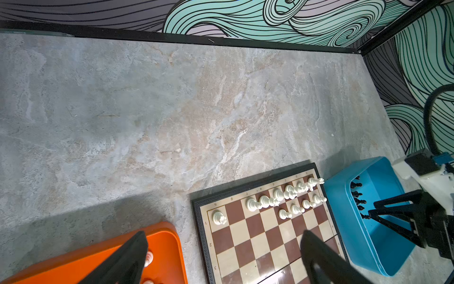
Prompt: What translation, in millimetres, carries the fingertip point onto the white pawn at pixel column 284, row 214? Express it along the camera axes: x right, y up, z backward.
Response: (112, -66, -198)

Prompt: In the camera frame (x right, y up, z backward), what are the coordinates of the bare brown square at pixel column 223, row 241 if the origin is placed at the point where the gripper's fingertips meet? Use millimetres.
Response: (-1, -91, -161)

